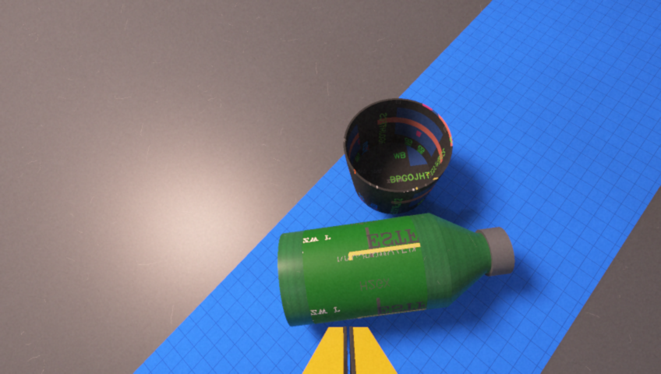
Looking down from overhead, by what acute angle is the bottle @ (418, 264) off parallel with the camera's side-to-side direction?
7°.
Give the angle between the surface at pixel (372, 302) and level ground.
52°.
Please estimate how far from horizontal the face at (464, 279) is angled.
54°.
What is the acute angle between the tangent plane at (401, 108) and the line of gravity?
4°.
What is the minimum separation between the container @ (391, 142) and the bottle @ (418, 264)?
1.1 centimeters.
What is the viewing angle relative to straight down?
24°.
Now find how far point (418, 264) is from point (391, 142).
12.4 centimeters.
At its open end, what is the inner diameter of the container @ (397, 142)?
6.9 centimeters.
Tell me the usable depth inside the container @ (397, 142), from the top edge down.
5.2 centimeters.
